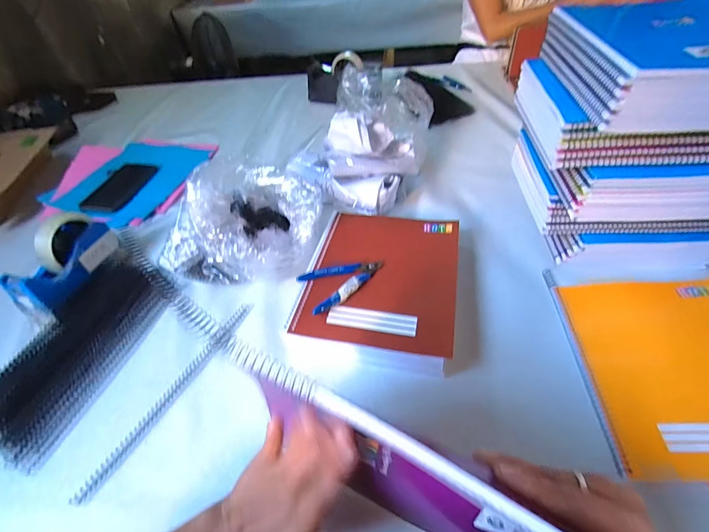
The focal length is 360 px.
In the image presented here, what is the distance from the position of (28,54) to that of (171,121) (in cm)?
64.2

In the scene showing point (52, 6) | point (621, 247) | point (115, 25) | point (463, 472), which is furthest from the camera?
point (115, 25)

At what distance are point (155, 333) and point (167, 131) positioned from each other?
2.229 feet

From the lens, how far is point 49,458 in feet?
1.334

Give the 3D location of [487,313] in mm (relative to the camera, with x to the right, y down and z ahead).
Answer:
(182, 65, 496)

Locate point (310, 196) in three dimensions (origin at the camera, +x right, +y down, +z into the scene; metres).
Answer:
(-0.068, -0.108, 0.563)

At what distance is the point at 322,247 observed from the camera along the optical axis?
0.553 meters

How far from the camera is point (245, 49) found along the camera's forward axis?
207.1cm

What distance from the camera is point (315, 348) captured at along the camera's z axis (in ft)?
1.476

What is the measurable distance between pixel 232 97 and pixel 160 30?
4.392ft

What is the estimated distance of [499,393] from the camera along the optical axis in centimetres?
42.0

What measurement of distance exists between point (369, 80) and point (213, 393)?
624 millimetres

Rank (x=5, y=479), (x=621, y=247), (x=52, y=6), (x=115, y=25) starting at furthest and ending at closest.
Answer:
1. (x=115, y=25)
2. (x=52, y=6)
3. (x=621, y=247)
4. (x=5, y=479)

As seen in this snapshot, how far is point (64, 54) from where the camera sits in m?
1.294

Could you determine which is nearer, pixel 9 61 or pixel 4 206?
pixel 4 206

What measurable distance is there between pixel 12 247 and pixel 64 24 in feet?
3.459

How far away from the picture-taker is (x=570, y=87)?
17.45 inches

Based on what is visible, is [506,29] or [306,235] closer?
[306,235]

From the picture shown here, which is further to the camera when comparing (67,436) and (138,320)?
(138,320)

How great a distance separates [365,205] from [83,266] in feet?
1.482

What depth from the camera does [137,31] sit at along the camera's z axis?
1774 millimetres

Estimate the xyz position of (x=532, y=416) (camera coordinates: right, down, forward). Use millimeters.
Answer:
(199, 169, 405)

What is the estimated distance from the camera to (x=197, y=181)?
48.2 centimetres
